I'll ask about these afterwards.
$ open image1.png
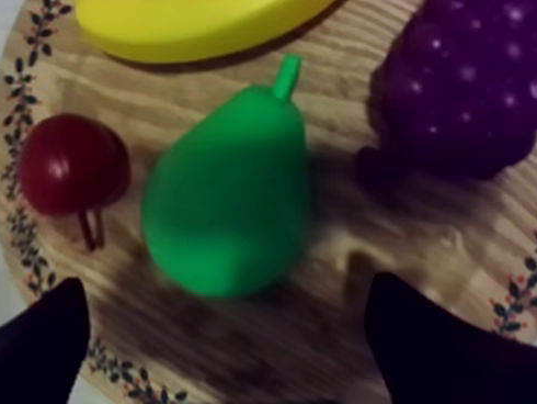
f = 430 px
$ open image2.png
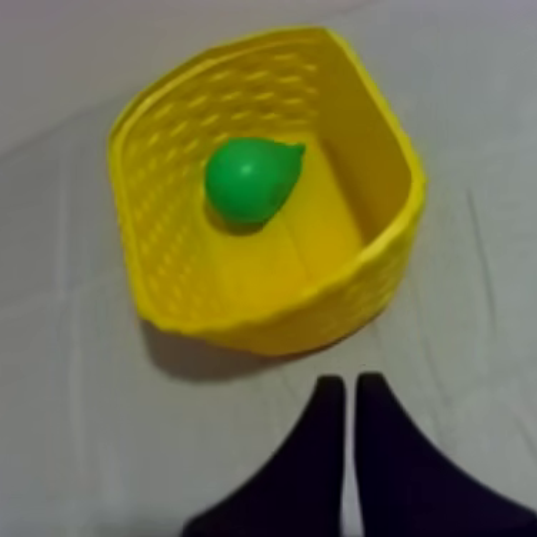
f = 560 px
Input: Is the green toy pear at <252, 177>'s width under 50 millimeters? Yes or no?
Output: No.
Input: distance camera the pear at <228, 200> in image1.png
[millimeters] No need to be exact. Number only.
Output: 143
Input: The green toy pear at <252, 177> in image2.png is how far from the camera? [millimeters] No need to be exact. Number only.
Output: 428
